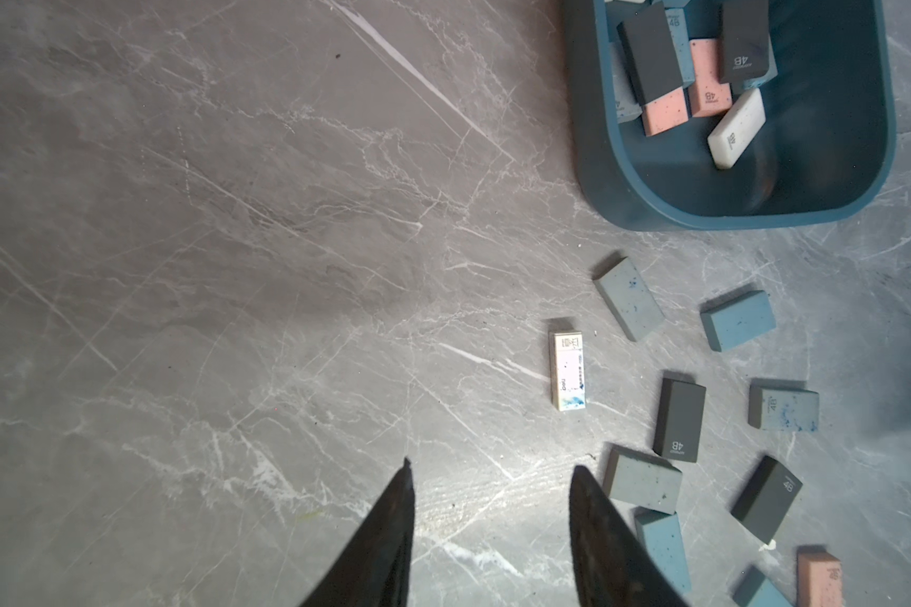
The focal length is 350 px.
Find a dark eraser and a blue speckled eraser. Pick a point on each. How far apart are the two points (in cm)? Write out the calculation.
Dark eraser: pixel (655, 75), depth: about 20.5 cm
Blue speckled eraser: pixel (739, 321), depth: about 23.0 cm
Gap in the image plane: about 15.1 cm
Depth gap = 23.0 - 20.5 = 2.5 cm
Straight-line distance = sqrt(gap in the image plane^2 + depth gap^2) = sqrt(15.1^2 + 2.5^2) = 15.3 cm
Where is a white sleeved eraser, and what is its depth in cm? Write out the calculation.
Pixel: (743, 121)
Opposite edges: (714, 159), (761, 98)
Size in pixels = sqrt((761 - 714)^2 + (159 - 98)^2) = 77 px
Physical size: about 4.8 cm
Depth = focal length * physical size / size in pixels = 350 * 4.8 / 77 = 21.8 cm
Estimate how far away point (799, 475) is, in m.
0.243
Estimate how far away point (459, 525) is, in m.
0.205
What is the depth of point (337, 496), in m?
0.195
